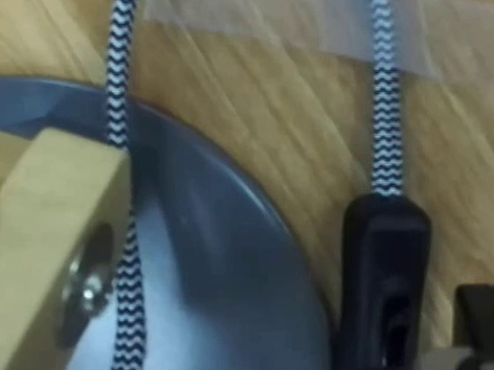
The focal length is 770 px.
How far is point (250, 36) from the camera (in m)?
0.177
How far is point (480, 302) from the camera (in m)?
0.157
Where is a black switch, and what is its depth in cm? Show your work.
Pixel: (384, 269)
Edge pixels: (341, 287), (422, 294)
Span in the image = √((422 - 341)² + (294 - 287)²) = 81 px
Actual span ≈ 1.9 cm
Depth = focal length · actual span / span in the image = 770 · 1.9 / 81 = 18.1 cm
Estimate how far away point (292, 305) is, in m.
0.188
